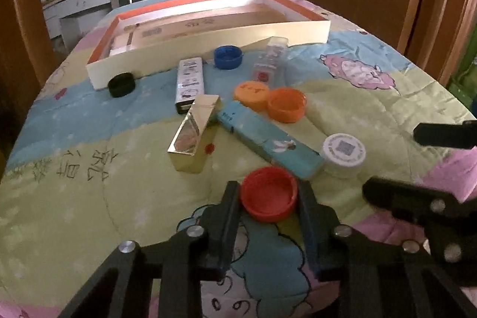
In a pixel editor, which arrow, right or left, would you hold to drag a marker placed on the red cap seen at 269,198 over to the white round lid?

Right.

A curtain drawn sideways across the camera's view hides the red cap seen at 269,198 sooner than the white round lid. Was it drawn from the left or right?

Left.

